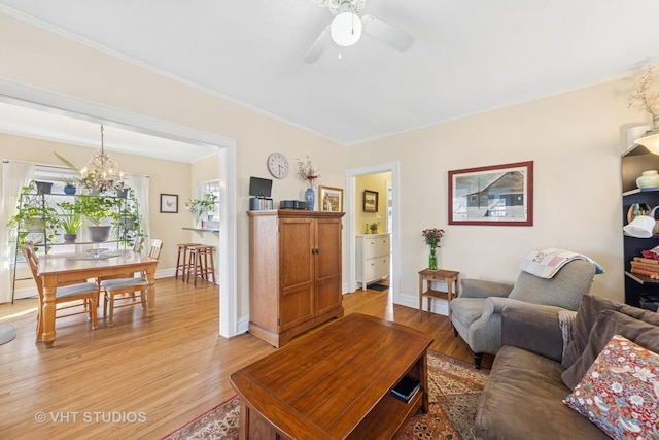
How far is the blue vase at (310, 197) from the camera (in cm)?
342.2
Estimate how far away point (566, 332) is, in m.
1.530
